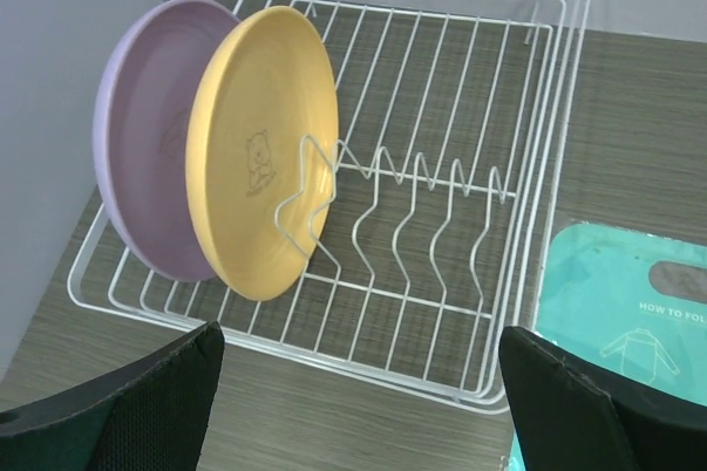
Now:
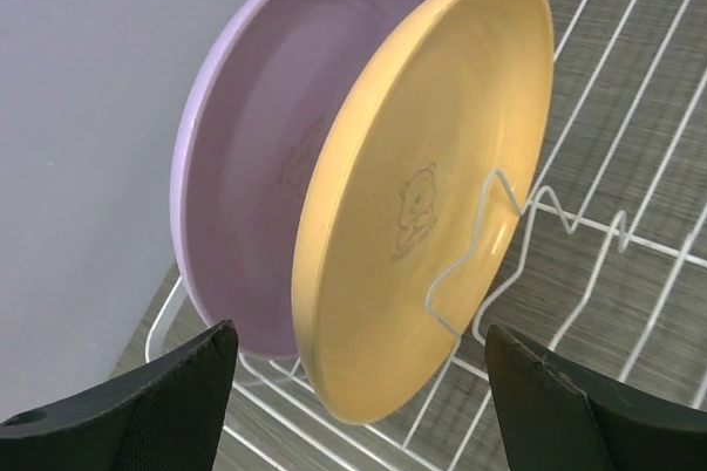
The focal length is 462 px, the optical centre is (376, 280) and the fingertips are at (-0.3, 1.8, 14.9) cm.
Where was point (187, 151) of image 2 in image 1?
[105, 137]
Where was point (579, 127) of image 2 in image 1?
[366, 116]
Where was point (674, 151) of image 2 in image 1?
[424, 125]
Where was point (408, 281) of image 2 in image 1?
[265, 211]
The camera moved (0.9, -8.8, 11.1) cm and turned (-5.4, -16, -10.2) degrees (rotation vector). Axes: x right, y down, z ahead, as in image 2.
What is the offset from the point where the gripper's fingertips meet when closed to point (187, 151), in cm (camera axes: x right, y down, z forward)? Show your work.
Same point in image 1: (105, 137)
Lens distortion: small
With the camera's turn undone = (105, 137) rotated by (5.4, 16, 10.2) degrees = (280, 74)
Disparity in x = 280 − 187 = 93 px
Pixels from centre = 280 − 376 = -96 px
Depth = (focal length × move right − pixels from centre × move ahead) / disparity = (462 × 0.9 − (-96) × 11.1) / 93 = (415.8 − (-1065.6)) / 93 = 1481.4 / 93 = 15.9 cm
Right of the camera = (x − centre x) × depth / focal length = (187 − 376) × 15.9 / 462 = -6.5 cm
Down from the camera = (y − centre y) × depth / focal length = (151 − 280) × 15.9 / 462 = -4.4 cm
Offset = (right, down, depth) − fingertips = (-6.5, -4.4, 15.9) − (-0.3, 1.8, 14.9) = (-6.2, -6.2, 1.0) cm
Is that point where the fingertips would close? no
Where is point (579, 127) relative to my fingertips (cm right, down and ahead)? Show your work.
Same point in image 1: (366, 116)
Lens distortion: small
With the camera's turn undone = (366, 116) rotated by (5.4, 16, 10.2) degrees = (536, 70)
Disparity in y = 70 − 127 = -57 px
Pixels from centre = 70 − 280 = -210 px
Depth = (focal length × move down − pixels from centre × move ahead) / disparity = (462 × (-8.8) − (-210) × 11.1) / (-57) = (-4065.6 − (-2331)) / (-57) = -1734.6 / (-57) = 30.4 cm
Right of the camera ≈ 13.6 cm
Down from the camera ≈ -10.2 cm
Offset = (right, down, depth) − fingertips = (13.6, -10.2, 30.4) − (-0.3, 1.8, 14.9) = (13.9, -12.0, 15.5) cm
Is that point where the fingertips would close? no
